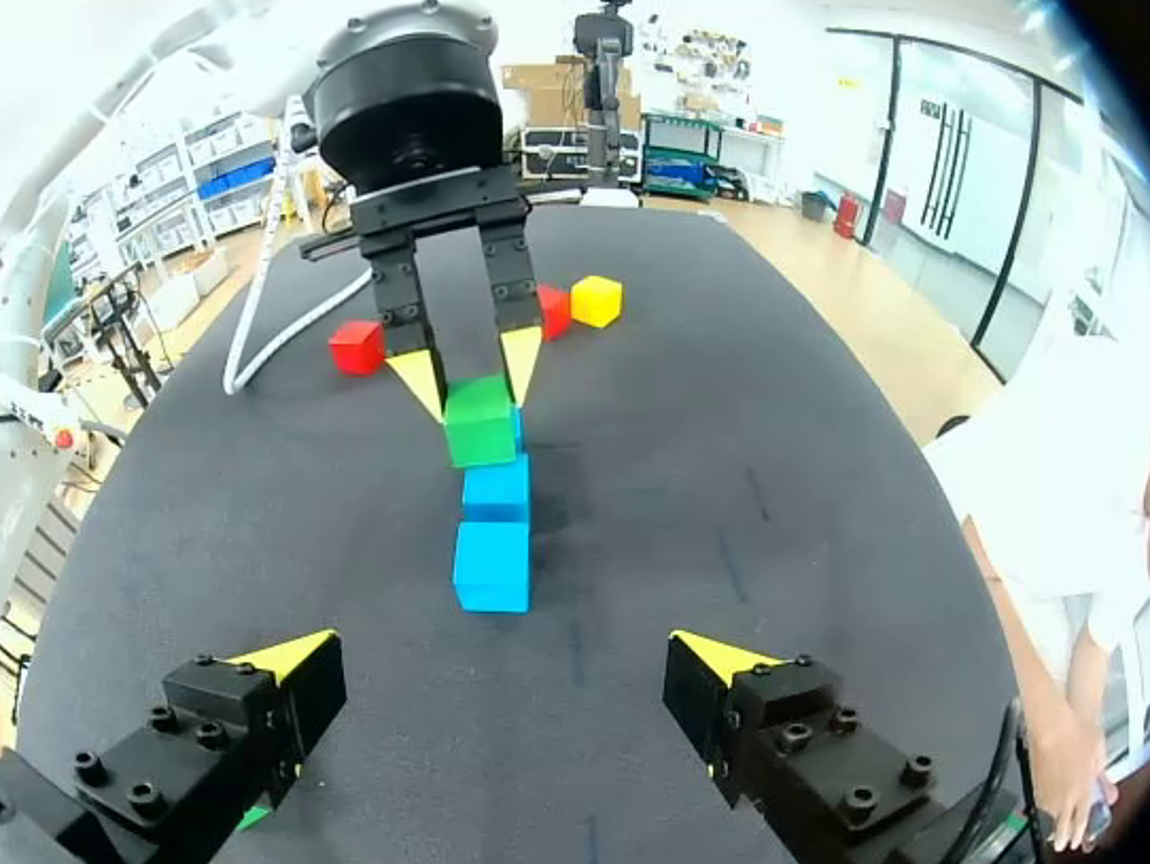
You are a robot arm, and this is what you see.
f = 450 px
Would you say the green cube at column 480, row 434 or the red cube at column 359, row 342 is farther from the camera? The red cube.
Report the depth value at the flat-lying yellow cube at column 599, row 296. 32.7 cm.
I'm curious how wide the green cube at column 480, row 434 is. 3.0 cm.
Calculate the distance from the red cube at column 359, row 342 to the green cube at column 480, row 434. 15.8 cm.
